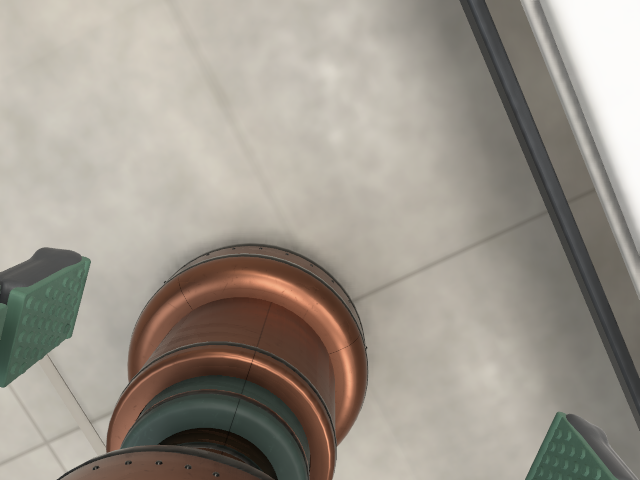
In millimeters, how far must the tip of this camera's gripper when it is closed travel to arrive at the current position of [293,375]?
771

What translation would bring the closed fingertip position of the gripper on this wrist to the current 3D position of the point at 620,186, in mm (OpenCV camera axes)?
(298, -91, 404)

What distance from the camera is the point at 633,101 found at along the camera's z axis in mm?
542

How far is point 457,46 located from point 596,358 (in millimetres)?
803

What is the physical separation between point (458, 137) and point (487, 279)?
1.106 ft

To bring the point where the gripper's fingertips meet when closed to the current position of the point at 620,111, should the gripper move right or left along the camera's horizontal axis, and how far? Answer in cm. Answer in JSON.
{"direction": "right", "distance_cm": 28.4}

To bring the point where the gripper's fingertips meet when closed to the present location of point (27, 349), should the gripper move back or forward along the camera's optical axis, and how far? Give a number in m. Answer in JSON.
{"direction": "back", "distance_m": 0.029}

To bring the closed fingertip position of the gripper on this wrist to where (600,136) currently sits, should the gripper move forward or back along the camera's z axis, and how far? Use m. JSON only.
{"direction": "forward", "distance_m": 0.395}

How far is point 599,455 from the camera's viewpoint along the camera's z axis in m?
0.15

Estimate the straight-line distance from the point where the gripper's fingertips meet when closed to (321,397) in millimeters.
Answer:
811

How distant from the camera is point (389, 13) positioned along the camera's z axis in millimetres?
1225

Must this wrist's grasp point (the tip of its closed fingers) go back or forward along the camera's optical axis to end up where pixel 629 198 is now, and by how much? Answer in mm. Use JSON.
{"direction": "forward", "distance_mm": 402}

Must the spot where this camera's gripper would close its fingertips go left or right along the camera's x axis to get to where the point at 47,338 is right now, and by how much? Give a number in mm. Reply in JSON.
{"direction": "left", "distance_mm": 68}

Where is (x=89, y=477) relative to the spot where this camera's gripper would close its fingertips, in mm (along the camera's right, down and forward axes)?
(-224, 194, 398)

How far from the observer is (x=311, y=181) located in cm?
130.6

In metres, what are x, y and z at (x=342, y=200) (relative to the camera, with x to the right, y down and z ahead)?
(0.051, -0.090, 1.314)

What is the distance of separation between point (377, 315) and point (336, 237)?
0.21 metres

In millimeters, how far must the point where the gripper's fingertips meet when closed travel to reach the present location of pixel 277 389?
772

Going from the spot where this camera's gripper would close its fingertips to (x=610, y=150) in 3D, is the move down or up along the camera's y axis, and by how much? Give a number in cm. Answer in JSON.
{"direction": "up", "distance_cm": 12.5}

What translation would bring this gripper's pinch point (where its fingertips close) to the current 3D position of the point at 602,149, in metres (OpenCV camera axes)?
(0.279, -0.127, 0.401)
